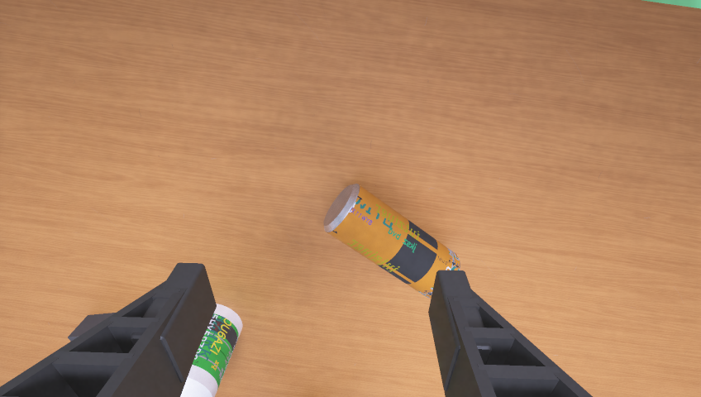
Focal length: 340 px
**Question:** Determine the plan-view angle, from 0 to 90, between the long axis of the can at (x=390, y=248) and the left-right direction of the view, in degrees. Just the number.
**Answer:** 37

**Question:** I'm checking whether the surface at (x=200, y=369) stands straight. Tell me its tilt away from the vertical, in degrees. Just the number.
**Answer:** 1

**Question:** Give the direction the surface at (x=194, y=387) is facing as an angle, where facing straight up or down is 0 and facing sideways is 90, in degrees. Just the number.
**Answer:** 53

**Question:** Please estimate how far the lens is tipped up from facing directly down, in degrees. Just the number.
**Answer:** 30

